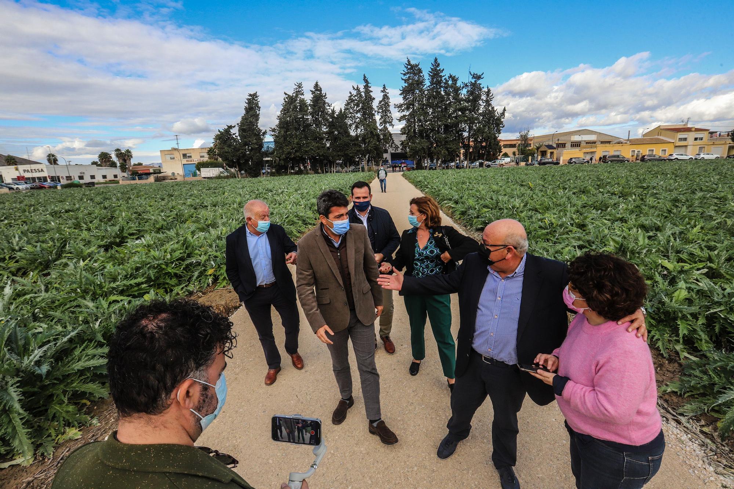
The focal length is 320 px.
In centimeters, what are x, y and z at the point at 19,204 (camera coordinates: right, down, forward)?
(-1915, -218, 1738)

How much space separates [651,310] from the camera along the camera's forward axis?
397 cm

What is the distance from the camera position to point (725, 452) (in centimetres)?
260

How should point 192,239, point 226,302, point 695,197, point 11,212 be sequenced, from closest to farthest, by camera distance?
point 226,302 → point 192,239 → point 695,197 → point 11,212

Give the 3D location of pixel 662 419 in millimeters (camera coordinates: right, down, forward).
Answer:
(2800, 1656, 2984)

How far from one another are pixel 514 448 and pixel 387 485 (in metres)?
1.06

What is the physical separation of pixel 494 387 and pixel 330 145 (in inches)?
2528

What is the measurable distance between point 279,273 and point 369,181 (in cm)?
3358

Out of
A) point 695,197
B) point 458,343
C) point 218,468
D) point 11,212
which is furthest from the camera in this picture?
point 11,212

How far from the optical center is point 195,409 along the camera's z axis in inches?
50.1

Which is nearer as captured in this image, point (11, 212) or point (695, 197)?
point (695, 197)

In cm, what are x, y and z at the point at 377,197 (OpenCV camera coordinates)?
(68, -291, 1970)

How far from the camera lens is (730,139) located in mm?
79938

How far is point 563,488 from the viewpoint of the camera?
2.47m

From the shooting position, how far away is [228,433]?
10.3ft

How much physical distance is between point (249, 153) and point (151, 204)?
1875 inches

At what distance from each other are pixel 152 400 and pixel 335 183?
23190 millimetres

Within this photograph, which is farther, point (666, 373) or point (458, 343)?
point (666, 373)

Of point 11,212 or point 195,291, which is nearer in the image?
point 195,291

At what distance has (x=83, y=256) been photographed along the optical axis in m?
7.25

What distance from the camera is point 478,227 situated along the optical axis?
34.1 feet

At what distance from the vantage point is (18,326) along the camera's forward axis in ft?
11.8

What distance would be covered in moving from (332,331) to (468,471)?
5.34 feet
